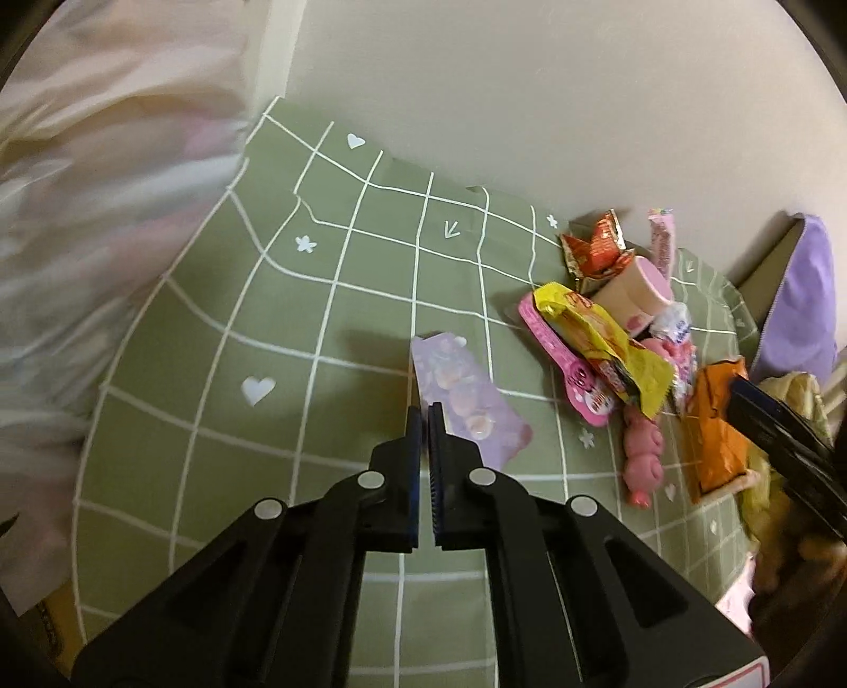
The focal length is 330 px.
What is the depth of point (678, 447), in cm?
20.8
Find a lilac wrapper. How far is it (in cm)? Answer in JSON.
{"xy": [461, 395], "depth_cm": 15.6}
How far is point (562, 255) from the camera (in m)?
0.256
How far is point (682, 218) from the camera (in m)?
0.246
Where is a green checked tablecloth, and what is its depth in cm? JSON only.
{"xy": [223, 381], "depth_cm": 12.5}
